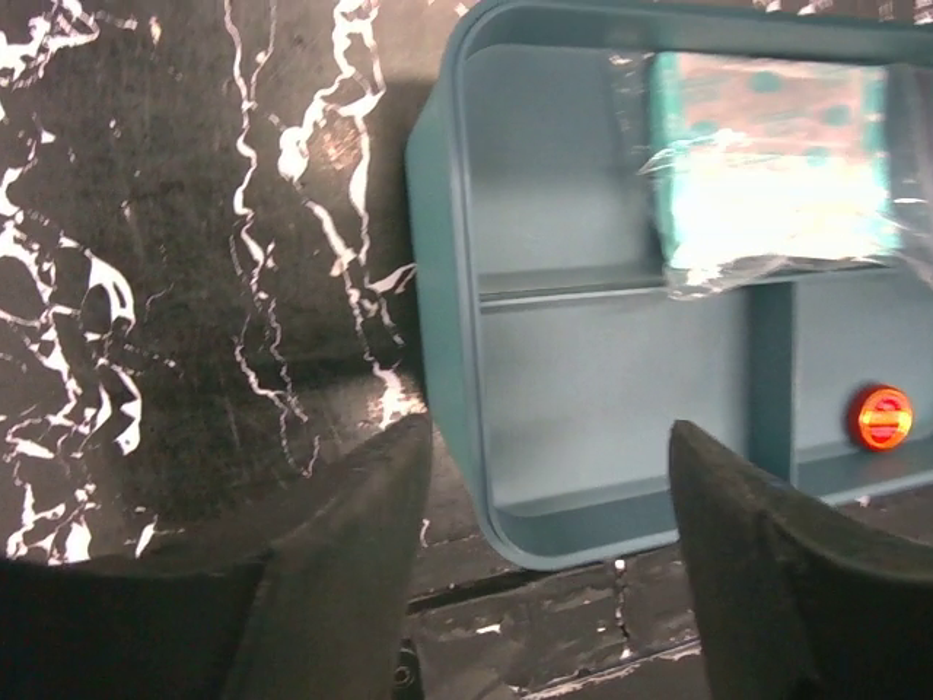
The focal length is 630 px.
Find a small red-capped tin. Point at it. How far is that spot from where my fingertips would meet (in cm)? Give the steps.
Where the fingertips would meet: pixel (547, 431), depth ≈ 14.9 cm
Small red-capped tin: pixel (879, 414), depth ≈ 24.0 cm
Forward = object depth - fingertip depth = 24.0 - 14.9 = 9.1 cm
Right of the fingertips ≈ 12.6 cm
Down from the fingertips ≈ 0.5 cm
Total distance = sqrt(forward^2 + right^2 + down^2) = sqrt(9.1^2 + 12.6^2 + 0.5^2) = 15.6 cm
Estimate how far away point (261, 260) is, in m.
0.261
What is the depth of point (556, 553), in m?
0.183
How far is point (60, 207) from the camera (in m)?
0.235
